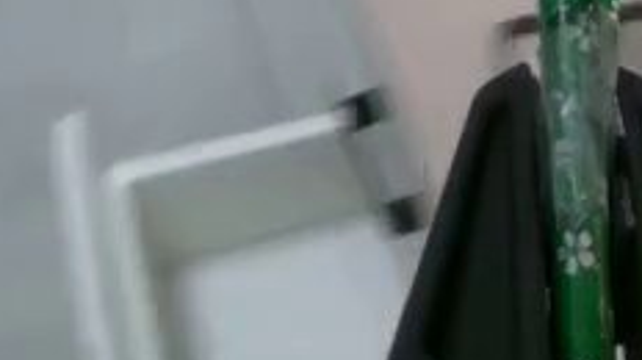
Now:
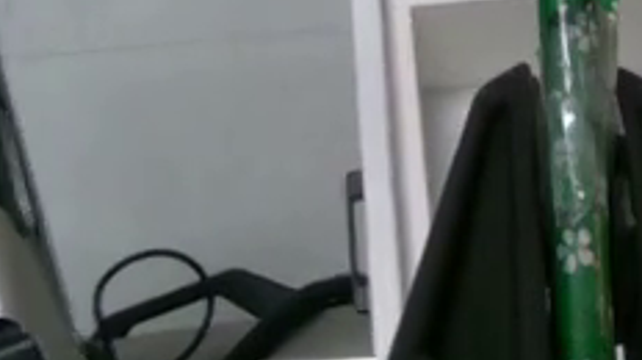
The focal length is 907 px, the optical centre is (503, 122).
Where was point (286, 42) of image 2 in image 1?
[30, 265]
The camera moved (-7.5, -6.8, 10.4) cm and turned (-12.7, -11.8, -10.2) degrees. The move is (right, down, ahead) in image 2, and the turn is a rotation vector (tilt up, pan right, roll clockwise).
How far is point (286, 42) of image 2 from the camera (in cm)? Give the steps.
Same point in image 1: (30, 265)
Lens distortion: small
Corrected for the turn = (30, 265) rotated by (12.7, 11.8, 10.2) degrees = (248, -3)
Parallax in y = -3 − 42 = -45 px
Pixels from centre = -3 − 122 = -125 px
Depth = (focal length × move down − pixels from centre × move ahead) ÷ parallax = (907 × (-6.8) − (-125) × 10.4) ÷ (-45) = (-6167.6 − (-1300)) ÷ (-45) = -4867.6 ÷ (-45) = 108.2 cm
